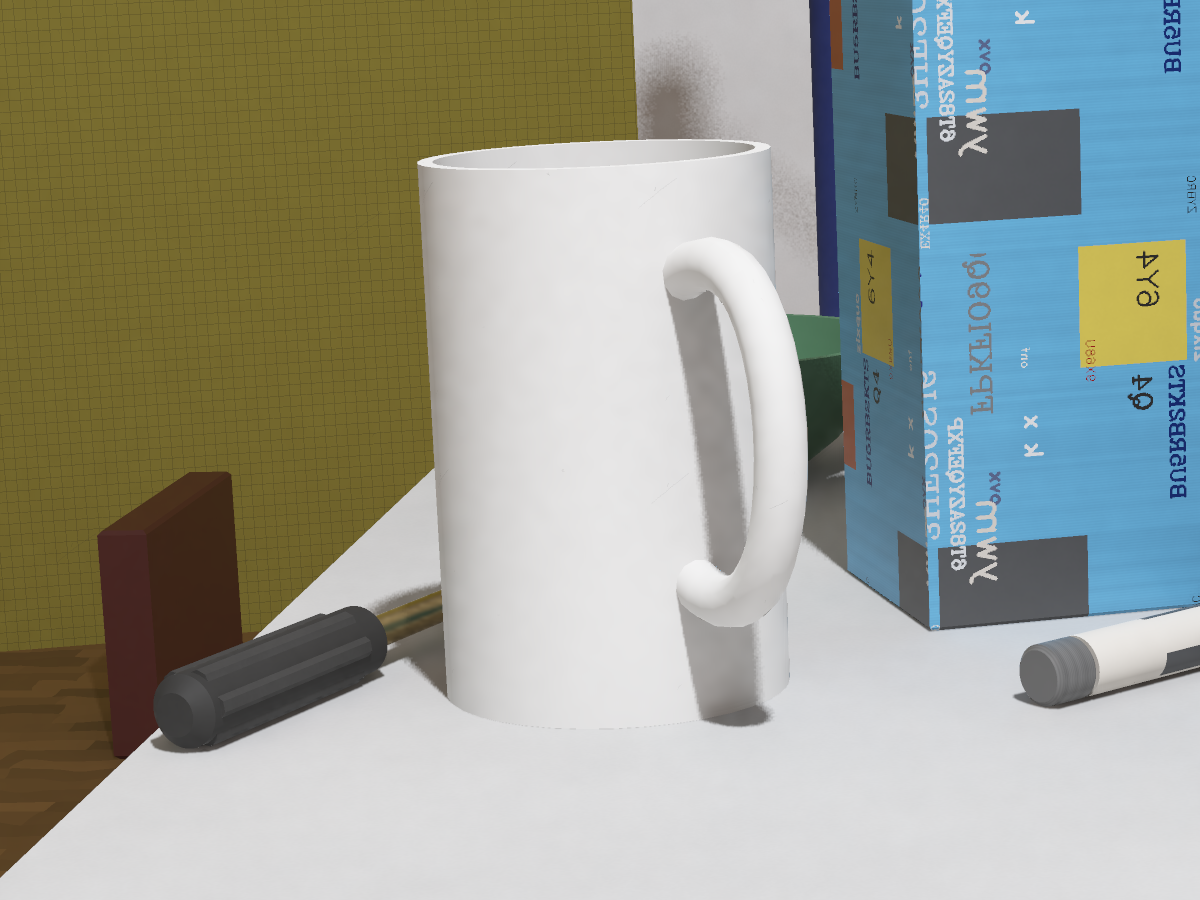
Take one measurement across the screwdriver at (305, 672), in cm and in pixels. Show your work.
Physical size ~ 1.6 cm
Edge pixels: (287, 626), (316, 700)
Size in pixels = sqrt((316 - 287)**2 + (700 - 626)**2) = 79 px
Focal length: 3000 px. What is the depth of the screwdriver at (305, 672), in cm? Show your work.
Depth = focal length * physical size / size in pixels = 3000 * 1.6 / 79 = 60.8 cm
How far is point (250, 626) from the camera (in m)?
3.480
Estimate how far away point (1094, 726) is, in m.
0.562
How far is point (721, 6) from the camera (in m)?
1.410
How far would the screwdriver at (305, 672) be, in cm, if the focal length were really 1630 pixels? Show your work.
Depth = focal length * physical size / size in pixels = 1630 * 1.6 / 79 = 33.0 cm
